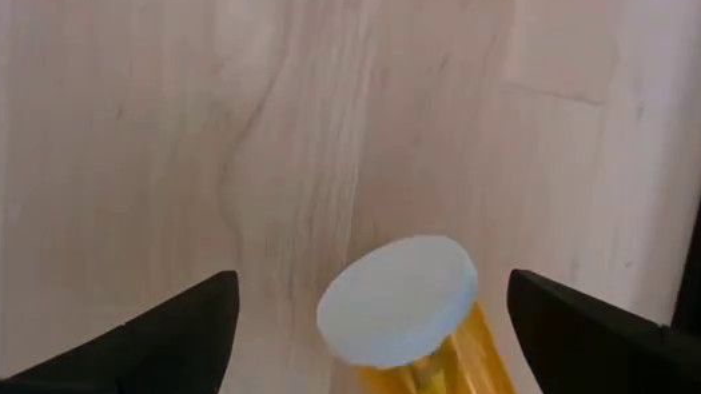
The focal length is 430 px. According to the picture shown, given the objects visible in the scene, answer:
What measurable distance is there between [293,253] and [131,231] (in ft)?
0.149

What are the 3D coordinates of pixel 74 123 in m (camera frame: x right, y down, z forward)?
(-0.070, -0.019, 0.106)

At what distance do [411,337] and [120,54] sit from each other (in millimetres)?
100

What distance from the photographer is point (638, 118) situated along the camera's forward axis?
173 millimetres

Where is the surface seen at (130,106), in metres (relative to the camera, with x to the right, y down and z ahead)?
(-0.057, -0.024, 0.110)

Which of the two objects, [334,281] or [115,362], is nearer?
[115,362]

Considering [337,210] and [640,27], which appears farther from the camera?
[640,27]

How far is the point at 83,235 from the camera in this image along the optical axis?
0.109m

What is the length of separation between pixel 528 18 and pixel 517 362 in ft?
0.409

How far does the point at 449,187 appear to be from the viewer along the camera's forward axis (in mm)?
146

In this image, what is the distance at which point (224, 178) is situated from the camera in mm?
120

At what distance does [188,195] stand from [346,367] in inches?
2.96

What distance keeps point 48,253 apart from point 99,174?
0.024 meters

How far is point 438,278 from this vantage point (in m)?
0.113

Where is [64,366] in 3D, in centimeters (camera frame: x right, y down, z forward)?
(-4.1, 2.4, 5.8)

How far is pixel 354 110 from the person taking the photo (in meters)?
0.132

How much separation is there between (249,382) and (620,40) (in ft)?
0.584

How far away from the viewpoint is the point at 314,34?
12.5cm

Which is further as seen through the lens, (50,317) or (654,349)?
(50,317)

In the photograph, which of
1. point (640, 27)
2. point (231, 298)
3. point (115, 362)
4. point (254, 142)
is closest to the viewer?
point (115, 362)

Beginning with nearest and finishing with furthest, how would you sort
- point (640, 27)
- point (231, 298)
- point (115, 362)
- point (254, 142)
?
point (115, 362) < point (231, 298) < point (254, 142) < point (640, 27)

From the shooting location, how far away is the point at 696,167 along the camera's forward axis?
18.8cm

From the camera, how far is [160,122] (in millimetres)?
113
